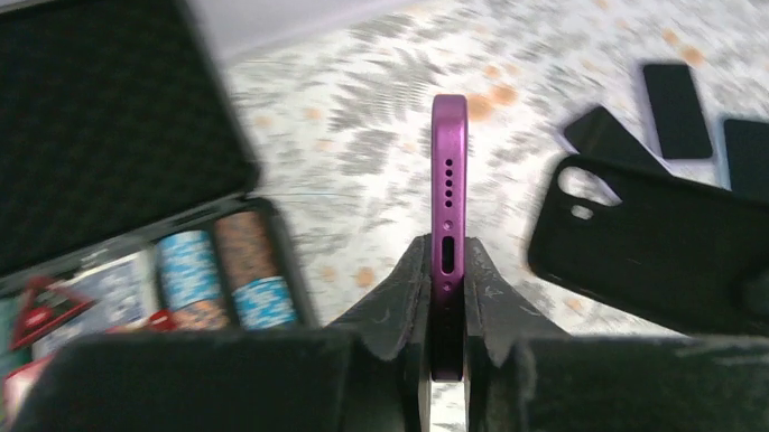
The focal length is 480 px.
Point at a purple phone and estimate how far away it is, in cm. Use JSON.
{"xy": [450, 106], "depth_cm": 11.7}
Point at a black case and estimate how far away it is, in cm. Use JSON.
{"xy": [120, 160], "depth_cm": 44.2}
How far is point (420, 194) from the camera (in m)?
0.530
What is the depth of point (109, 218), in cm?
44.6
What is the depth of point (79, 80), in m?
0.416
